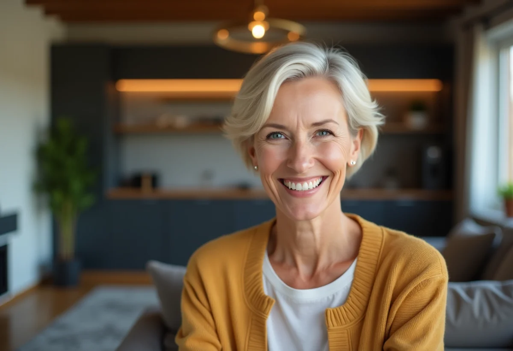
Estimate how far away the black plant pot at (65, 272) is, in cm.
523.0
